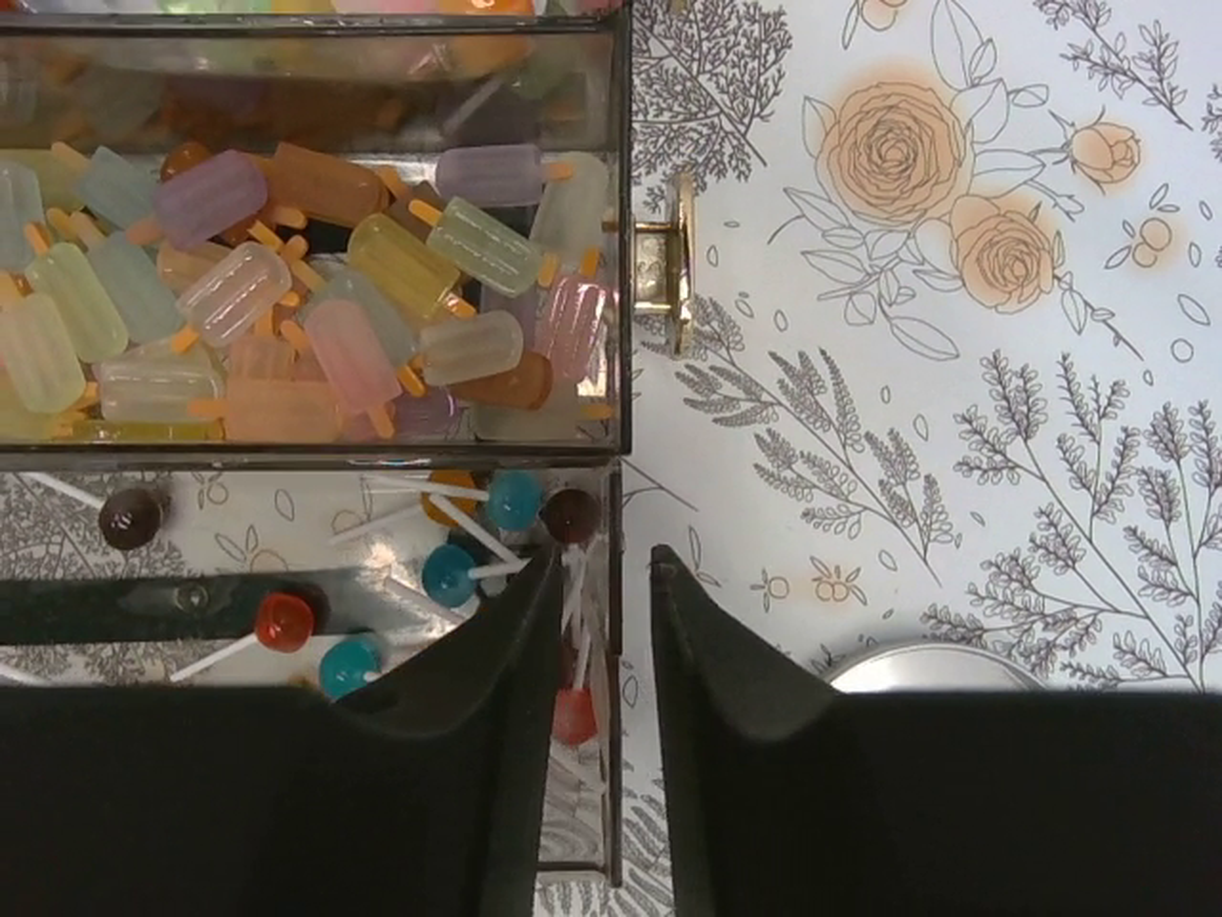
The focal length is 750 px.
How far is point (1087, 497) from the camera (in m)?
0.203
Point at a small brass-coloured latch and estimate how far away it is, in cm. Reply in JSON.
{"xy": [663, 247], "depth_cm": 19.8}
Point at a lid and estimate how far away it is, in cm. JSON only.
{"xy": [913, 667], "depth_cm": 20.3}
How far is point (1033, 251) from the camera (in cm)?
20.0
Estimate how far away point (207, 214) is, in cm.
17.8
